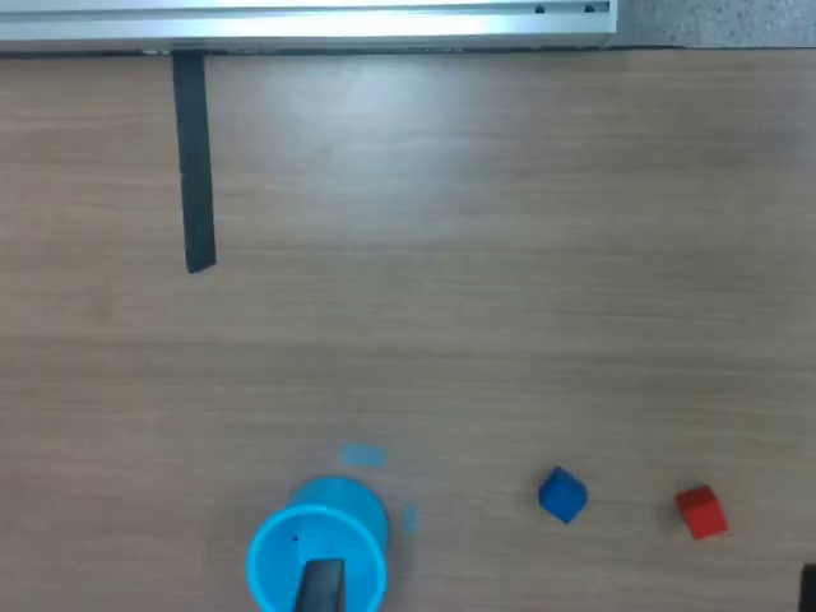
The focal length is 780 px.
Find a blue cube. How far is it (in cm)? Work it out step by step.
Pixel: (561, 495)
Endpoints: (544, 481), (581, 510)
Span in the image = √((581 - 544)² + (510 - 481)²) = 47 px
Actual span ≈ 3.3 cm
Depth = focal length × actual span / span in the image = 780 × 3.3 / 47 = 54.8 cm
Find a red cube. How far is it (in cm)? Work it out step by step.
Pixel: (700, 510)
Endpoints: (693, 489), (710, 535)
Span in the image = √((710 - 693)² + (535 - 489)²) = 49 px
Actual span ≈ 3.4 cm
Depth = focal length × actual span / span in the image = 780 × 3.4 / 49 = 54.1 cm
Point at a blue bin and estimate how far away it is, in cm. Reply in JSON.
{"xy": [320, 548], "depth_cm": 62.2}
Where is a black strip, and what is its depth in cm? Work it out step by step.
Pixel: (195, 161)
Endpoints: (178, 162), (210, 160)
Span in the image = √((210 - 178)² + (162 - 160)²) = 32 px
Actual span ≈ 2.4 cm
Depth = focal length × actual span / span in the image = 780 × 2.4 / 32 = 58.5 cm
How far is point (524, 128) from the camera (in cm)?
54.8
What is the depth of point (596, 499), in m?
0.59
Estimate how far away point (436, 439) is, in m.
0.60
